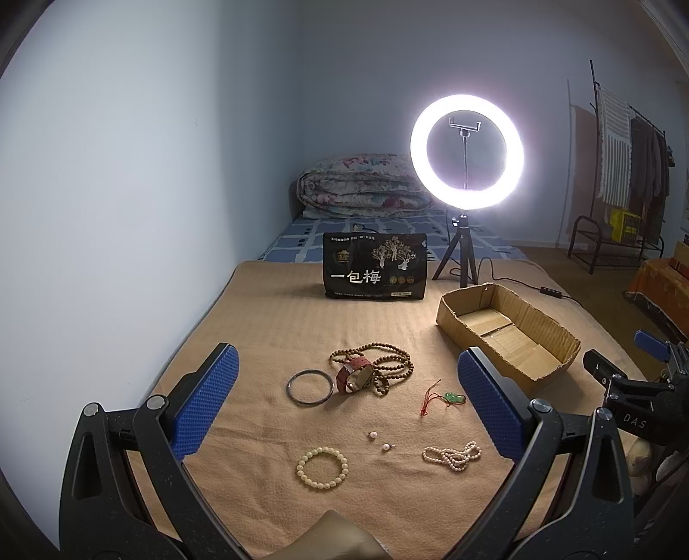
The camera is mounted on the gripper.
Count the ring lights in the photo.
There is one ring light.
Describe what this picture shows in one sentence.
Bracelets, beads and other small jewelry lie on a tan cloth in front of a gripper, with an open cardboard box, a black package, a lit ring light and folded bedding behind them.
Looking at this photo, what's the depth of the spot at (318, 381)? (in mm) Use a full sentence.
The z-distance from the camera to the spot at (318, 381) is 387 mm.
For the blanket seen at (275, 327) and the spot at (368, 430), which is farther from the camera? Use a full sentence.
Of the two, the blanket seen at (275, 327) and the spot at (368, 430), the farther is the blanket seen at (275, 327).
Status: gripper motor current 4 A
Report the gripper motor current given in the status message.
The gripper motor current is 4 A.
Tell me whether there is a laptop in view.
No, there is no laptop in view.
